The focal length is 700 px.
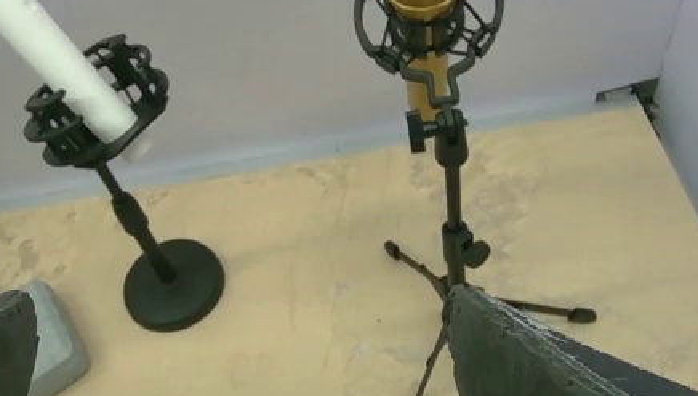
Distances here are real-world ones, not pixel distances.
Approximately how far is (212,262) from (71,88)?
31.0 centimetres

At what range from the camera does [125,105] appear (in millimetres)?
464

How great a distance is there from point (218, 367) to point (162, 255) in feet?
0.41

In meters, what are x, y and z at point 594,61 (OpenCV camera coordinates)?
(0.258, -0.145, 0.795)

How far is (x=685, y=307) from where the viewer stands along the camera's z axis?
2.110 ft

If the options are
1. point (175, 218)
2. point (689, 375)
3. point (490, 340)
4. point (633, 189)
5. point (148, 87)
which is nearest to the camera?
point (490, 340)

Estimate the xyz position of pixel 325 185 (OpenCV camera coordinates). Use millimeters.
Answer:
(-29, -14, 784)

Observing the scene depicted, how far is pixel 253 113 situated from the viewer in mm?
792

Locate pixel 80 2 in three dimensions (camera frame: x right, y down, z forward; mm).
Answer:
(-262, -191, 652)

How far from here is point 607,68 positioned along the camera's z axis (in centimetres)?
80.2

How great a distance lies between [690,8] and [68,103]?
1.948 ft

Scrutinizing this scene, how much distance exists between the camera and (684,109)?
0.77 metres

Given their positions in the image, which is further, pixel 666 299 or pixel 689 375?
pixel 666 299

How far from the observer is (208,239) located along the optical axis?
2.483 feet

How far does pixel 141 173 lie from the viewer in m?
0.83

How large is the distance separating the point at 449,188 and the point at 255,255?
30.0 centimetres

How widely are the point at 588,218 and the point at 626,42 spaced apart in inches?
7.94

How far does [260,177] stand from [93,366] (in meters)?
0.28

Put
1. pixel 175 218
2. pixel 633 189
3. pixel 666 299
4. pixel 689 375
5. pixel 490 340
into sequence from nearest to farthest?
1. pixel 490 340
2. pixel 689 375
3. pixel 666 299
4. pixel 633 189
5. pixel 175 218

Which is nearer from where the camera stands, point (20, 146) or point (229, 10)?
point (229, 10)

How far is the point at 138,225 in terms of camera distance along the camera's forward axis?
2.055 feet

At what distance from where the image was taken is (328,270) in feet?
2.33
